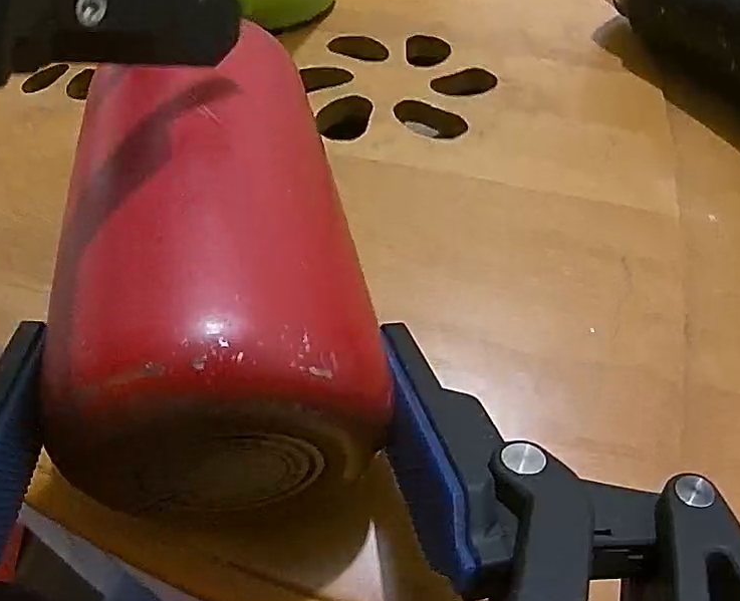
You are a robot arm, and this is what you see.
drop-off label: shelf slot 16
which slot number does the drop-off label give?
slot 16
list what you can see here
red cylindrical object, gripper fingers, wooden surface with cut-out holes, part of a green object, dark object at top right
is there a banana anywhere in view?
no, none in view
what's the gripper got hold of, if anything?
It has a scuffed red cylindrical object, like a cup or bottle, between its fingers.
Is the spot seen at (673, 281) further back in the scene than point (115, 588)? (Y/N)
N
